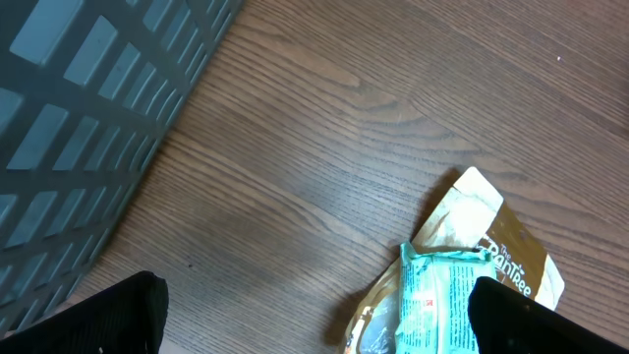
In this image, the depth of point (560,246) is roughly 30.8 centimetres.
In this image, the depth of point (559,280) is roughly 29.4 centimetres.
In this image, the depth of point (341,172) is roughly 29.0 centimetres.
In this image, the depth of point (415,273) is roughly 25.8 centimetres.
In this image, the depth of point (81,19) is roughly 11.4 centimetres.
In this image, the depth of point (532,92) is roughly 30.9 centimetres.
